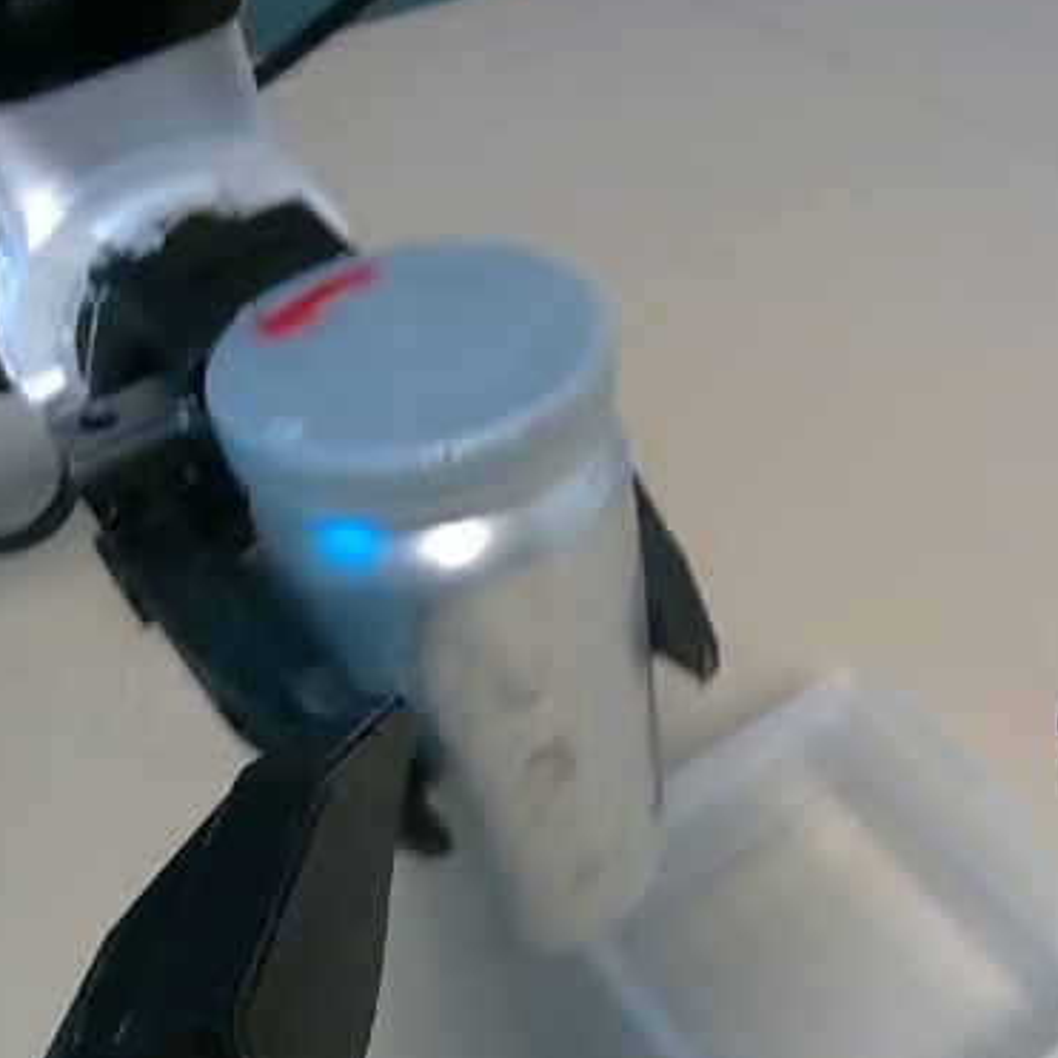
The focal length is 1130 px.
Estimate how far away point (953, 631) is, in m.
0.371
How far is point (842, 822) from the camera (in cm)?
32.4
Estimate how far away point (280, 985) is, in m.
0.081
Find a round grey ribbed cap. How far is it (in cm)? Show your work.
Pixel: (412, 383)
Opposite edges: (210, 407), (609, 361)
Span in the image = √((609 − 210)² + (407 − 361)²) = 402 px
Actual span ≈ 4.9 cm
Depth = focal length × actual span ÷ span in the image = 1130 × 4.9 ÷ 402 = 13.8 cm
